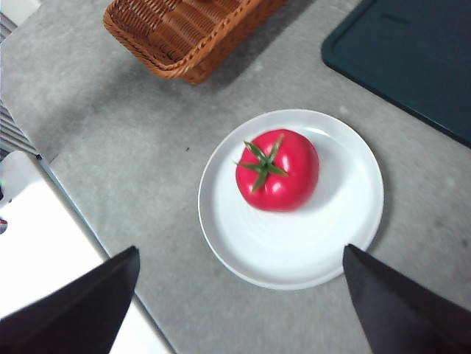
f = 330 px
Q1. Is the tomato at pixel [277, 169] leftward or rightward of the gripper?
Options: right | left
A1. right

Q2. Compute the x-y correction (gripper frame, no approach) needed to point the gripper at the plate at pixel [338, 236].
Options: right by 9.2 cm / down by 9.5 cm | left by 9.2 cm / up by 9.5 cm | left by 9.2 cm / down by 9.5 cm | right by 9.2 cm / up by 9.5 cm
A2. right by 9.2 cm / down by 9.5 cm

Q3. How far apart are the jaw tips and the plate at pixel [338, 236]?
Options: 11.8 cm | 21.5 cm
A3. 21.5 cm

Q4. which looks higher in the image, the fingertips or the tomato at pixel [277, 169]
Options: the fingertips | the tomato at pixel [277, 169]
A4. the tomato at pixel [277, 169]

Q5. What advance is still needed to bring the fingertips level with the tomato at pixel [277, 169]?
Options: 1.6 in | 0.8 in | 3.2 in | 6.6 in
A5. 6.6 in

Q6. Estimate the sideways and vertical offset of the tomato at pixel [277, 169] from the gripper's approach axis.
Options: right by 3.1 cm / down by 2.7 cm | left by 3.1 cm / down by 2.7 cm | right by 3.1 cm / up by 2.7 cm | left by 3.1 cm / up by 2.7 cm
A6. right by 3.1 cm / down by 2.7 cm

